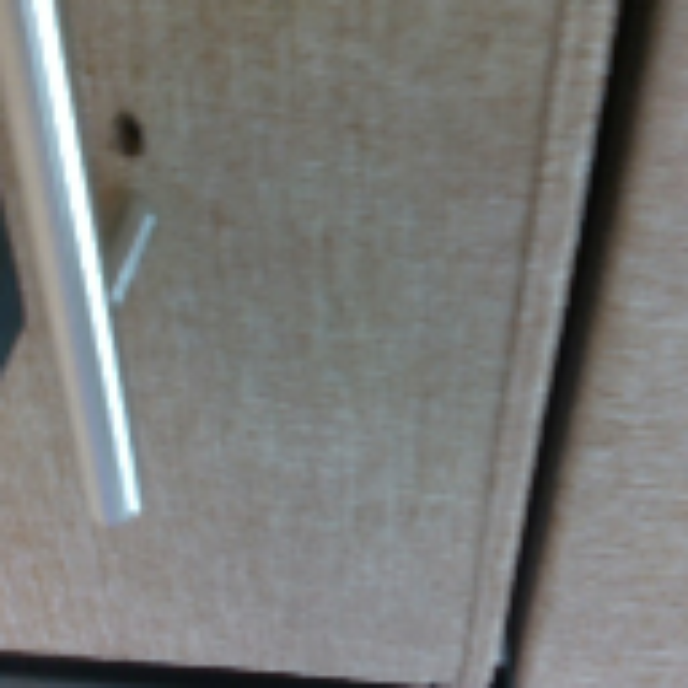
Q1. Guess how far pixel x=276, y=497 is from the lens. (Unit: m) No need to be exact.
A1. Depth: 0.18m.

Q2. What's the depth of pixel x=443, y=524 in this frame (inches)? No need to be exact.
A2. The camera is 7in from pixel x=443, y=524.

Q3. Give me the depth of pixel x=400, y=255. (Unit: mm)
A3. Around 150mm.

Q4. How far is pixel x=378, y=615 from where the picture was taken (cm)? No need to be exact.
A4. 20cm.

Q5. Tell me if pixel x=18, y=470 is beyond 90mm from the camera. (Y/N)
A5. Y

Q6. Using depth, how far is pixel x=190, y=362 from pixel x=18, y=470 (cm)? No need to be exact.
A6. Estimated: 5cm.

